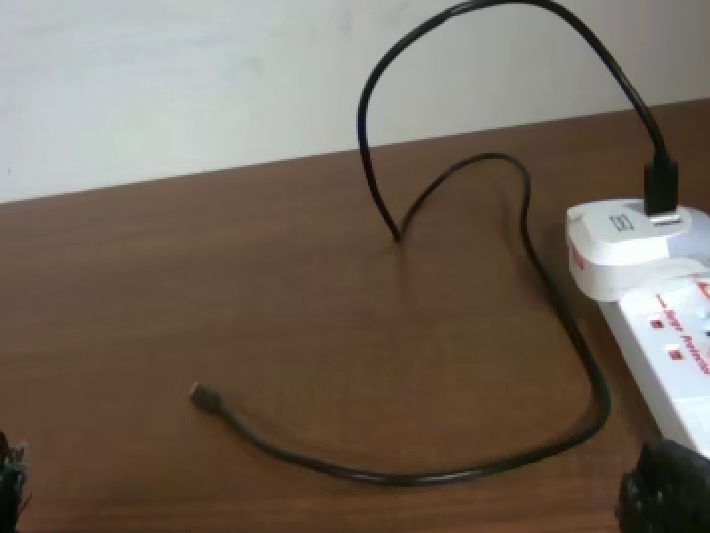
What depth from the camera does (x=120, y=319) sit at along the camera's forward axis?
0.447 meters

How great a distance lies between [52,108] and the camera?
23.64 inches

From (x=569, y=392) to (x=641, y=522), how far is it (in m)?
0.248

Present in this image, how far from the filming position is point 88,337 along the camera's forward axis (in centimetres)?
43.3

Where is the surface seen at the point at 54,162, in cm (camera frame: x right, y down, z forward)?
(-30.2, -10.5, 63.0)

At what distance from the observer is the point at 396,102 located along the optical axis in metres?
0.612

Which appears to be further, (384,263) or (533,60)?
(533,60)

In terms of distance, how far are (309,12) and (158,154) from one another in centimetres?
20.4

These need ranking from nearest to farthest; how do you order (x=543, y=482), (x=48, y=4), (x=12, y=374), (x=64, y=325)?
(x=543, y=482) < (x=12, y=374) < (x=64, y=325) < (x=48, y=4)

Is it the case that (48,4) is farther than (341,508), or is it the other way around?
(48,4)

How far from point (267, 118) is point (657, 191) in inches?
14.92

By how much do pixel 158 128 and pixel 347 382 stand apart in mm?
372

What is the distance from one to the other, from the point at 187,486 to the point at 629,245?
0.253 m

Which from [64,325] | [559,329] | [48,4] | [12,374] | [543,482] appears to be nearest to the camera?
[543,482]

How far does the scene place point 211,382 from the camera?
1.239 feet

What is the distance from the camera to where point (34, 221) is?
603 mm

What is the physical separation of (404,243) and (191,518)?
0.247 metres

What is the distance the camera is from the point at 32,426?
36.7 centimetres

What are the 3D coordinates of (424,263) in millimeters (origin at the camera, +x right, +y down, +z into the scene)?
(48, -3, 452)

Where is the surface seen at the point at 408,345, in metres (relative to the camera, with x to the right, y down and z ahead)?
(0.031, 0.045, 0.382)

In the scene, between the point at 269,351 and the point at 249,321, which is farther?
the point at 249,321

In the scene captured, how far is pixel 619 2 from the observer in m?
0.568

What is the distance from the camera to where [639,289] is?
1.123 feet
